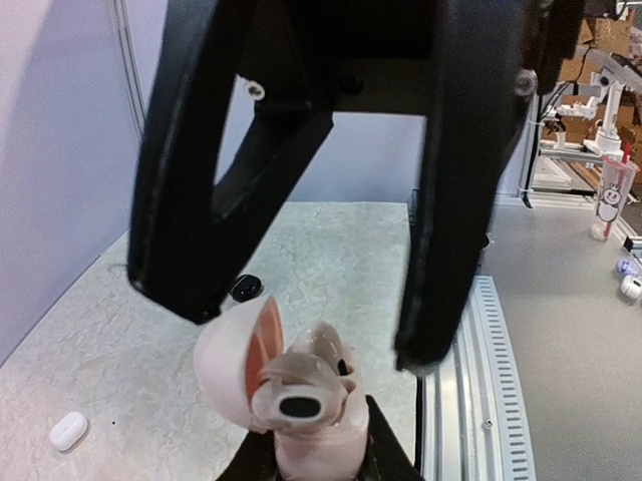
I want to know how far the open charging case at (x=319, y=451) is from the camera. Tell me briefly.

5.6 centimetres or so.

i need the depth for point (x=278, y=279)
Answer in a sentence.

It's 59.1 centimetres away.

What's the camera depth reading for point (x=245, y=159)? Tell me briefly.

Approximately 6.6 centimetres.

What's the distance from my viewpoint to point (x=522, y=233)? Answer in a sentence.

Its depth is about 63.8 centimetres.

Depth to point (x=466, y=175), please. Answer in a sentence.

It's 2.7 centimetres away.

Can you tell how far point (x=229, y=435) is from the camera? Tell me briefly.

Roughly 34.9 centimetres.

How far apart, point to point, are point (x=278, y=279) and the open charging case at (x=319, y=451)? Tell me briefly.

54.1 centimetres or so.

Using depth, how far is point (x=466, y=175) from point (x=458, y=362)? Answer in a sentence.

I'd say 45.1 centimetres.

